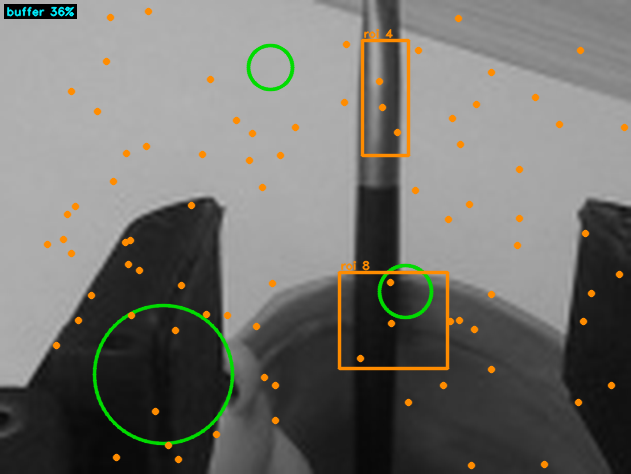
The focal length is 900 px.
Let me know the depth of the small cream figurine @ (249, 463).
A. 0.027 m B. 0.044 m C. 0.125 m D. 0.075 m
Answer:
C
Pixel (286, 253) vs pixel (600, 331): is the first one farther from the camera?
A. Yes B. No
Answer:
A
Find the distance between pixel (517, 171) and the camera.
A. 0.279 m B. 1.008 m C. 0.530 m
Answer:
A
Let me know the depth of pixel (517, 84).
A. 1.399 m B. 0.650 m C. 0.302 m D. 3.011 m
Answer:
C
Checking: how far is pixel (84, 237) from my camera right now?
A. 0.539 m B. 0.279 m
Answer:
B
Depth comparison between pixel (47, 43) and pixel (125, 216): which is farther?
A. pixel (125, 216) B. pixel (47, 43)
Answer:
B
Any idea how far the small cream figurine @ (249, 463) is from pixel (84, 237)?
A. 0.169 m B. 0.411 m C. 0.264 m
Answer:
A
